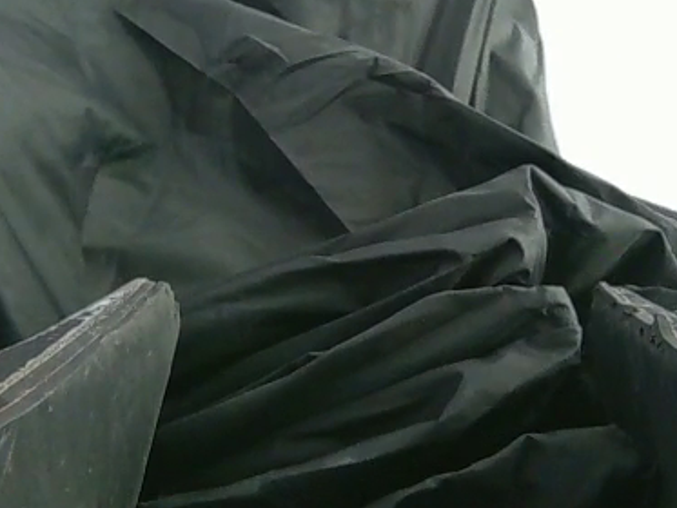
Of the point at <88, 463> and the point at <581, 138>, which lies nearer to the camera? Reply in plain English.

Between the point at <88, 463> and the point at <581, 138>, the lens is nearest to the point at <88, 463>.

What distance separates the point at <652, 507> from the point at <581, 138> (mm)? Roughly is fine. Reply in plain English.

The distance from the point at <652, 507> to the point at <581, 138> is 735 mm.

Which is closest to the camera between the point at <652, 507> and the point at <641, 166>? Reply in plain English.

Depth-wise, of the point at <652, 507> and the point at <641, 166>, the nearer is the point at <652, 507>.

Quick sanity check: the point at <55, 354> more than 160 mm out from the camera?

no

